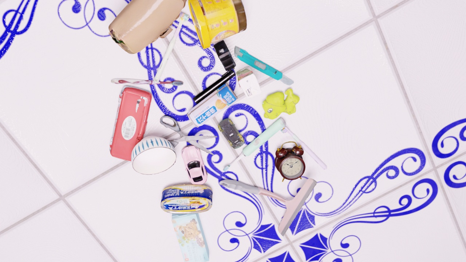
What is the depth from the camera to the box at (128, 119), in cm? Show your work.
Edges: (137, 87), (123, 159)
Physical span parallel to the image plane ≈ 19.7 cm
Span in pixels = √((137 - 123)² + (159 - 87)²) = 73 px
Focal length ≈ 330 px
Depth = focal length · physical span / span in pixels = 330 · 19.7 / 73 = 89.1 cm
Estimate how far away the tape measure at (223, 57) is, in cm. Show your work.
Edges: (218, 42), (231, 69)
Physical span parallel to the image plane ≈ 7.7 cm
Span in pixels = √((231 - 218)² + (69 - 42)²) = 30 px
Depth = focal length · physical span / span in pixels = 330 · 7.7 / 30 = 84.7 cm
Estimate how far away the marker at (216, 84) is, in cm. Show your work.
Edges: (194, 102), (233, 71)
Physical span parallel to the image plane ≈ 13.2 cm
Span in pixels = √((233 - 194)² + (102 - 71)²) = 50 px
Depth = focal length · physical span / span in pixels = 330 · 13.2 / 50 = 87.1 cm
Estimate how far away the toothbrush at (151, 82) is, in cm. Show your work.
Edges: (111, 80), (183, 83)
Physical span parallel to the image plane ≈ 19.0 cm
Span in pixels = √((183 - 111)² + (83 - 80)²) = 72 px
Depth = focal length · physical span / span in pixels = 330 · 19.0 / 72 = 87.1 cm
